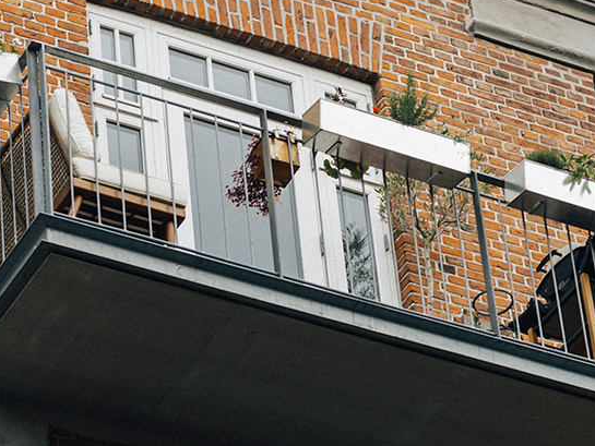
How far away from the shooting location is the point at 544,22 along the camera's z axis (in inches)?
616

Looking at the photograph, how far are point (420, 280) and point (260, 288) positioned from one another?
6.58 feet

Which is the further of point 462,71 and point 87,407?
point 462,71

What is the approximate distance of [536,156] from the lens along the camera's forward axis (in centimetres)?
1369

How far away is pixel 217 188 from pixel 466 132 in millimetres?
2328

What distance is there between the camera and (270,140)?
1229cm

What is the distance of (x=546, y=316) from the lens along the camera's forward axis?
1304 cm

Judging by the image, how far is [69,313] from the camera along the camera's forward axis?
11.2 m

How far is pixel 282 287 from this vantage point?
11383 mm

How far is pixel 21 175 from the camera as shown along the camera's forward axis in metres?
11.6

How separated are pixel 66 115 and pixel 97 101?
1.74 metres

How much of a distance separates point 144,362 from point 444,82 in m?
4.20

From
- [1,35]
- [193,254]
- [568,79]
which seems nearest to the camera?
[193,254]

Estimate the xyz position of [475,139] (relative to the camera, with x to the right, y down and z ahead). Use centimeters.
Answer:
(123, -58, 1464)

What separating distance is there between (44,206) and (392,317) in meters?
2.07

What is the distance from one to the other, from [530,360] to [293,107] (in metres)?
2.97

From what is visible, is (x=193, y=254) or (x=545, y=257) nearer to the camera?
(x=193, y=254)

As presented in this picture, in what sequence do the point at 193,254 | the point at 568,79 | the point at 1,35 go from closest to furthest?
the point at 193,254, the point at 1,35, the point at 568,79

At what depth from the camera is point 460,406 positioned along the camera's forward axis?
12.1 meters

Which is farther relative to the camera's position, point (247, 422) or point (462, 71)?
point (462, 71)

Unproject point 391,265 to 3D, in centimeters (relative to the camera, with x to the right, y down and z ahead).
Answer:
(61, 28, 1377)

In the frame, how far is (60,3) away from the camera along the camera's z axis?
44.4 feet

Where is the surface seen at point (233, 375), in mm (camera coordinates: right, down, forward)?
(-355, 843, 11688)
